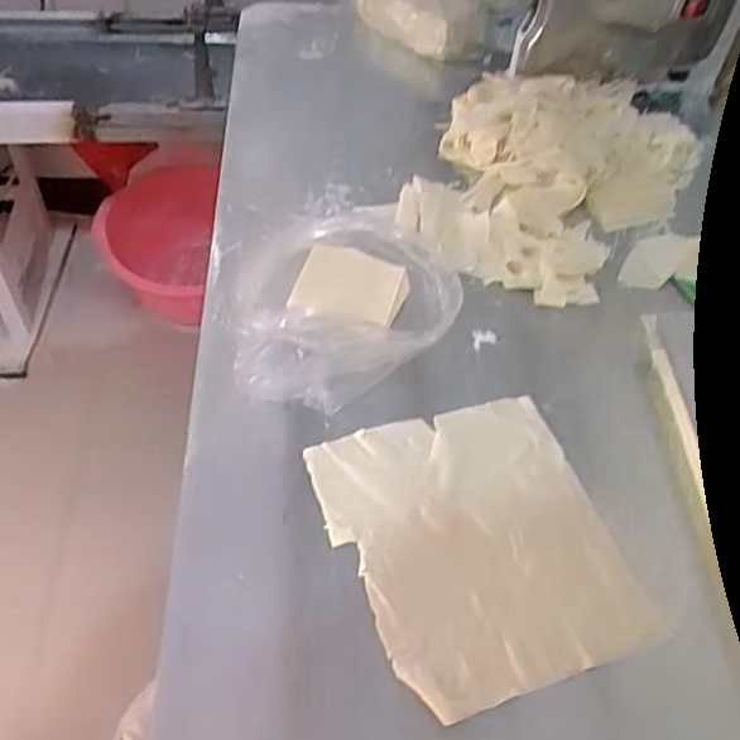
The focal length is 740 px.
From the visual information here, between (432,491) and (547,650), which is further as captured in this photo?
(432,491)

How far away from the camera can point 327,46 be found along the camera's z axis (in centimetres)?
100.2

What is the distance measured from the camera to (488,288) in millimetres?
730

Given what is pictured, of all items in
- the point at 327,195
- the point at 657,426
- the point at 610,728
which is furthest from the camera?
the point at 327,195

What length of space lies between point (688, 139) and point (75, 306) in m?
1.345

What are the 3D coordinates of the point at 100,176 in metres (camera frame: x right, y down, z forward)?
(-0.665, -0.478, 1.833)

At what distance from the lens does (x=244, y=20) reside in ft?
3.342

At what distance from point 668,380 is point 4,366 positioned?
4.708 feet

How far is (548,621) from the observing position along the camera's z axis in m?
0.513

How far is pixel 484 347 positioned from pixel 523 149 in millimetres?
272

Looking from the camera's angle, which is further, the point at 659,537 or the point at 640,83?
the point at 640,83

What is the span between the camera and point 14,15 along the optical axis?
1.463 m

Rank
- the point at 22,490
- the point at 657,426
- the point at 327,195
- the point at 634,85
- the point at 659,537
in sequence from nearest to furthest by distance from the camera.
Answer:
1. the point at 659,537
2. the point at 657,426
3. the point at 327,195
4. the point at 634,85
5. the point at 22,490

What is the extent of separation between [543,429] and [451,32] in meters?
0.570

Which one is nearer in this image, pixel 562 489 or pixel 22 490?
pixel 562 489

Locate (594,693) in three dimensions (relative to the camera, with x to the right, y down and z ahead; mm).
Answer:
(148, 213, 489)

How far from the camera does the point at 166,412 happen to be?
1529mm

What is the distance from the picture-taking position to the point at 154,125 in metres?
1.307

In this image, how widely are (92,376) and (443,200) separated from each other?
1064 millimetres

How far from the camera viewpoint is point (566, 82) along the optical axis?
90.1 cm

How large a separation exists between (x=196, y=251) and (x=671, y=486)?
63.25 inches

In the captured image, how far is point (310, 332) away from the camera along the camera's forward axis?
0.565 meters

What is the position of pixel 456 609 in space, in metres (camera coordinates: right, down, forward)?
(0.060, 0.165, 0.512)
